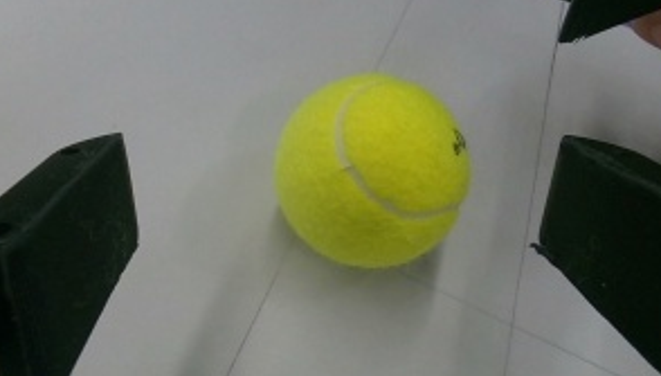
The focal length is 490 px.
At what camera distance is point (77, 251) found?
0.251ft

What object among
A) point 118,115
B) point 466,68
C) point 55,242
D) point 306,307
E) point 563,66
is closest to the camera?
point 55,242

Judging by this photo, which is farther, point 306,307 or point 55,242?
point 306,307

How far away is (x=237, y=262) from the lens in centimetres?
17.8

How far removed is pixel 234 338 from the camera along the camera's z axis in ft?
0.534

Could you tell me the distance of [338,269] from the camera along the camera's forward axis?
18.8 centimetres

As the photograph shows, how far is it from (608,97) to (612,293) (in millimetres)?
254

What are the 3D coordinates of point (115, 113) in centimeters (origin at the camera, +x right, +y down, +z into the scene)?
(-9.0, -3.1, 20.1)

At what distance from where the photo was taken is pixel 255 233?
187mm

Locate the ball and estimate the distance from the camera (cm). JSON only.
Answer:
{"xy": [374, 169], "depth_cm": 14.3}

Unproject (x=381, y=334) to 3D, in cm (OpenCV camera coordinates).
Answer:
(1.8, 5.4, 17.8)

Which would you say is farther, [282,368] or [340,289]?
[340,289]

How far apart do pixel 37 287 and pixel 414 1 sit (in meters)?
0.288

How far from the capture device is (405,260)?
16.2cm

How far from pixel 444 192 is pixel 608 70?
0.755 feet

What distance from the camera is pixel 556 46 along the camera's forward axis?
0.318 m

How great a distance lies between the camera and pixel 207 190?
0.192m

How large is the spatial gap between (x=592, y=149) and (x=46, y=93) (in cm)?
19.9
